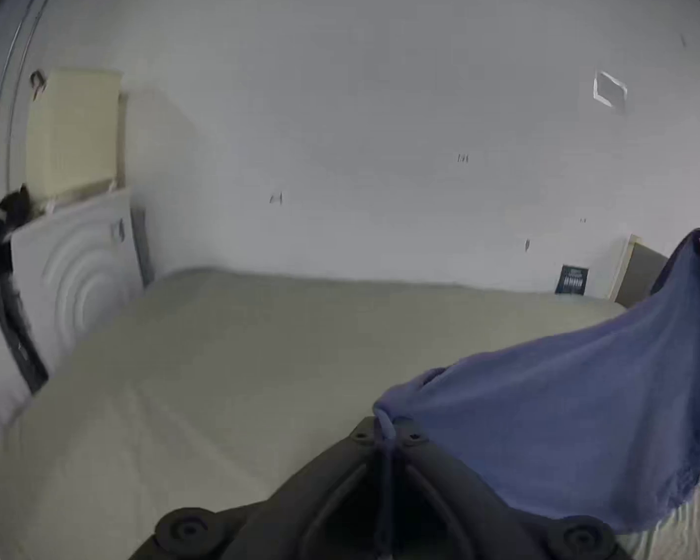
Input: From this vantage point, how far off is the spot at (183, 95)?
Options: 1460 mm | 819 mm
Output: 819 mm
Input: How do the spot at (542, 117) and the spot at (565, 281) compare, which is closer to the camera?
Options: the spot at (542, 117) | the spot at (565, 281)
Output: the spot at (542, 117)
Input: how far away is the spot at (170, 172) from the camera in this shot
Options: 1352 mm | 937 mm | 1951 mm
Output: 937 mm
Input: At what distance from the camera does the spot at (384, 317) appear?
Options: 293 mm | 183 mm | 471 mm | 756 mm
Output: 756 mm
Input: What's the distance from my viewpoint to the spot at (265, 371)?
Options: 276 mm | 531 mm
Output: 531 mm
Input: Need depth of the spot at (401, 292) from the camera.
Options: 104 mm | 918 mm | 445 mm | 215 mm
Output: 918 mm
